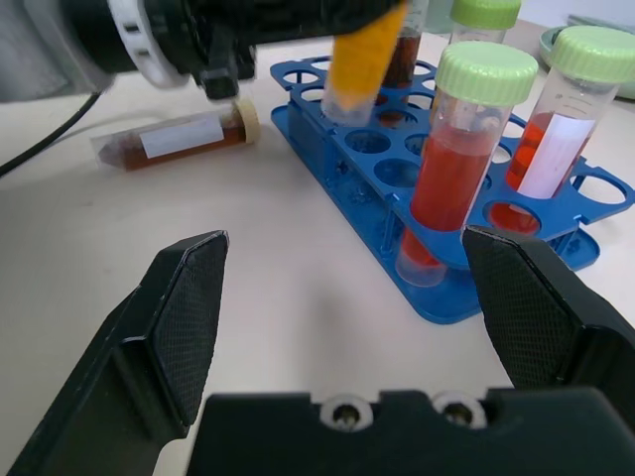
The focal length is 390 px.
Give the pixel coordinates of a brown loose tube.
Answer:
(179,139)

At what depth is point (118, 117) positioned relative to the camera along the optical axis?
0.33 metres

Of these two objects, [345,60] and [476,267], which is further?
[345,60]

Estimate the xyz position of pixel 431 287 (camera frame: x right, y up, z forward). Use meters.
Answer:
(0.062, -0.027, 0.207)

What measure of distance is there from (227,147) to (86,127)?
0.12 m

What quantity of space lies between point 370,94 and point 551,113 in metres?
0.09

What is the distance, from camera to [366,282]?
21.2cm

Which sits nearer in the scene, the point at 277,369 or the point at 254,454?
the point at 254,454

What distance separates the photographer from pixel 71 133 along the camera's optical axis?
1.020ft

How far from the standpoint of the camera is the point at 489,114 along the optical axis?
0.14 m

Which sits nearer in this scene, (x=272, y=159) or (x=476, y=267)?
(x=476, y=267)

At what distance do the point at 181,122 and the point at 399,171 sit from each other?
0.16 metres

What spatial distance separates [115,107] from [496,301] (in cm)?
35.9

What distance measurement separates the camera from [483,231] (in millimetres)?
92

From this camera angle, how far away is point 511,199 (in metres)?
0.20

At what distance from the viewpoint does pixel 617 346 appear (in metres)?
0.06

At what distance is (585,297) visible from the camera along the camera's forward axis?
6.6cm

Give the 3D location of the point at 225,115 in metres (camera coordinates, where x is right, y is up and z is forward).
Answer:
(-0.065, 0.090, 0.288)
